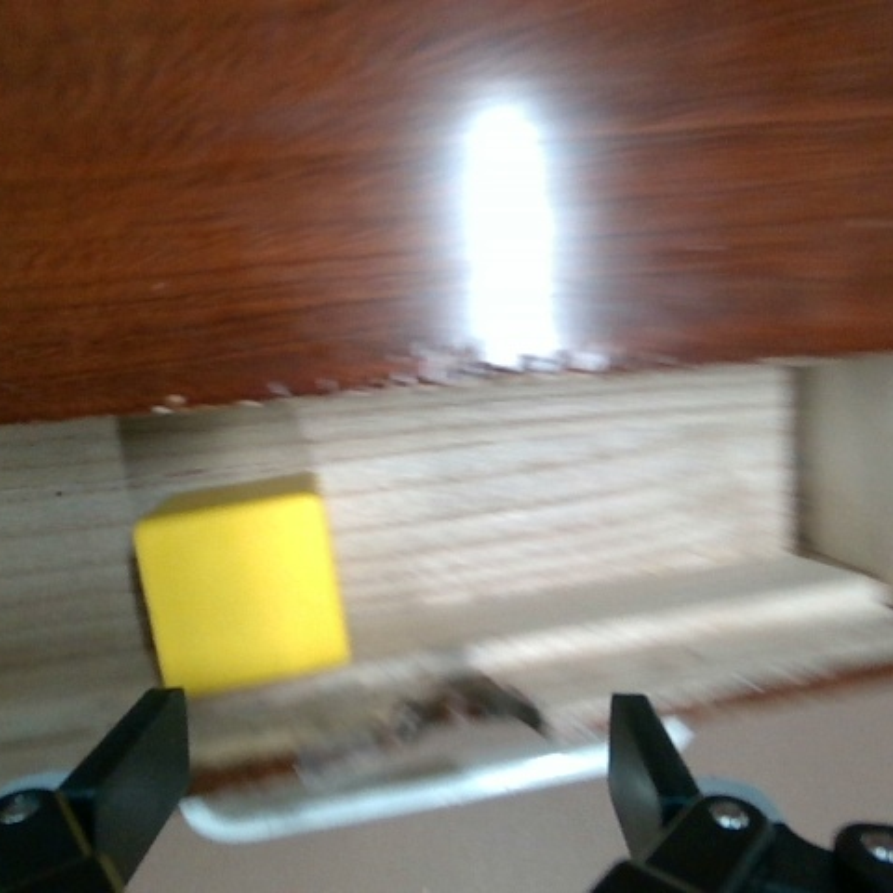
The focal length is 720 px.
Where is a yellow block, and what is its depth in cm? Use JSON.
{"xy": [235, 559], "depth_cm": 19.0}
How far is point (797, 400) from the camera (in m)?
0.268
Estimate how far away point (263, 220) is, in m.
0.147
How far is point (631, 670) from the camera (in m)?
0.210
